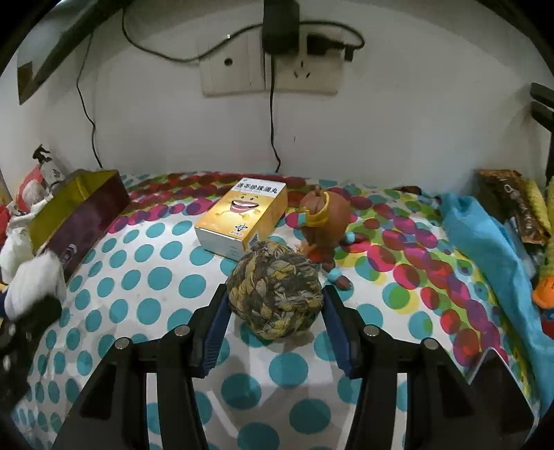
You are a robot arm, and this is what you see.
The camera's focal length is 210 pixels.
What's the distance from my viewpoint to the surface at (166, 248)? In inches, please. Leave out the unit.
7.6
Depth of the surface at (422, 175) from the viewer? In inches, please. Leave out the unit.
9.4
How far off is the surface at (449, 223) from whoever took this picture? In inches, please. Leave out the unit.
7.3
